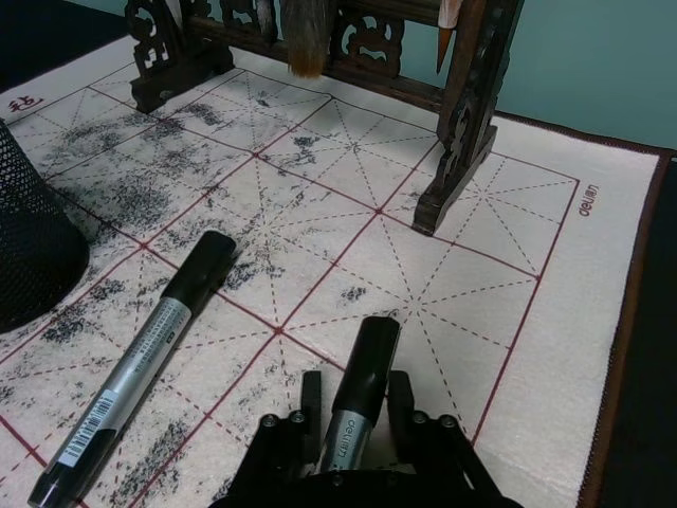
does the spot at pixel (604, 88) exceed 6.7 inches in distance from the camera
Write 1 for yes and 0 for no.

1

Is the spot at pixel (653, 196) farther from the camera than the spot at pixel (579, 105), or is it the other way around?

The spot at pixel (579, 105).

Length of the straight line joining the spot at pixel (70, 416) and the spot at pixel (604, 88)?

14.7 inches.

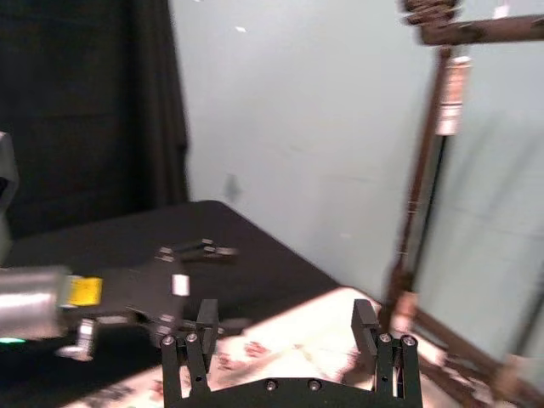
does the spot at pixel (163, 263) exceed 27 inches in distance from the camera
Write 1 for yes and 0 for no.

0

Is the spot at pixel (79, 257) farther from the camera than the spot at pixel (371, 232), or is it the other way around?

The spot at pixel (79, 257).

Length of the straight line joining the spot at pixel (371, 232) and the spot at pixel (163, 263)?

10.9 inches.

